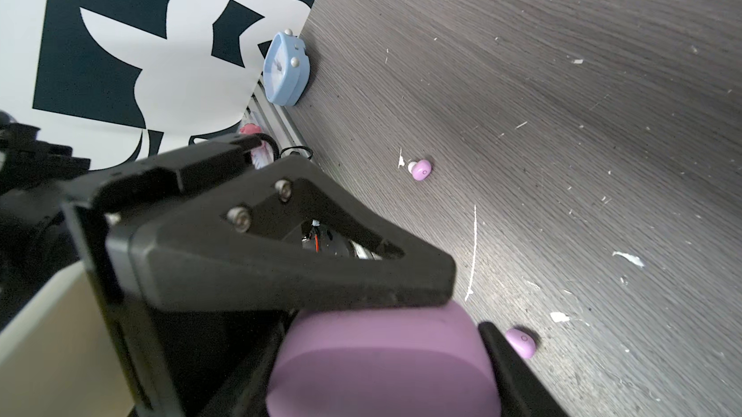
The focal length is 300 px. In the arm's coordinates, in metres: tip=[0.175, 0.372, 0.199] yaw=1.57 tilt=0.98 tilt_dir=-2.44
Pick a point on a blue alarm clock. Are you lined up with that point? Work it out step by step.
Blue alarm clock: pixel (283, 70)
Spot straight below the gripper: (550, 279)
Error right in the picture ≈ -0.313 m
Error up in the picture ≈ 0.256 m
Picture right, in the arm's axes = (cos(yaw), sin(yaw)) = (cos(1.57), sin(1.57)) = (0.001, 1.000)
Picture up, in the arm's axes = (-sin(yaw), cos(yaw)) = (-1.000, 0.001)
Move = error right × picture right + error up × picture up = -0.313 × (0.001, 1.000) + 0.256 × (-1.000, 0.001) = (-0.256, -0.313) m
Goal = tip + move = (0.175, 0.372) + (-0.256, -0.313) = (-0.081, 0.059) m
Distance to move = √((-0.256)² + (-0.313)²) = 0.404 m
Lined up (within 0.02 m)? 0.404 ≥ 0.02, so no
